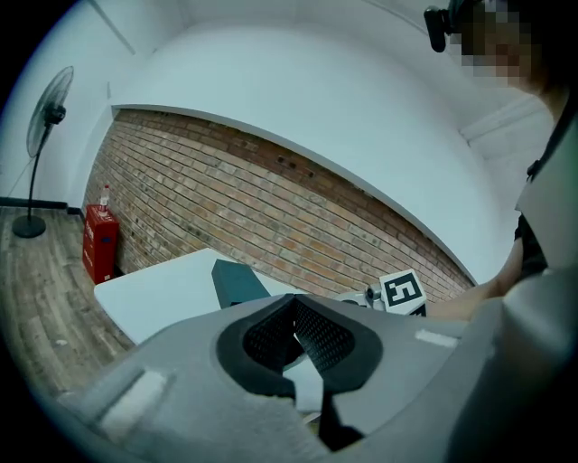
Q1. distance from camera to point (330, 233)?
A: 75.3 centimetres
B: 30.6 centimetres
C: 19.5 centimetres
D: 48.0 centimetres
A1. A

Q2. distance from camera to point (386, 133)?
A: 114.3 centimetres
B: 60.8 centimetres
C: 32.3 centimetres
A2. B

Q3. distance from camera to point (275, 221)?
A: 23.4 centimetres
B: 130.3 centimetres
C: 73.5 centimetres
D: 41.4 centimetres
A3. C

